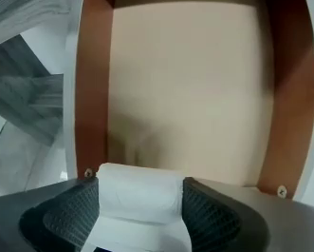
1. I need the actual distance from the desk drawer at (188,69) to point (188,12), not the on-screen one. I need it in centimetres. Digits only.
6.0
2. Please tell me the depth of point (246,119) as seen from the camera. I need it in centimetres. Digits only.
13.3
3. Give me the range from the camera to the desk drawer at (188,69). I need it in centimetres. Digits only.
13.1
4. Is point (125,129) nearer to the camera than point (87,152), or the other way round?
point (87,152)
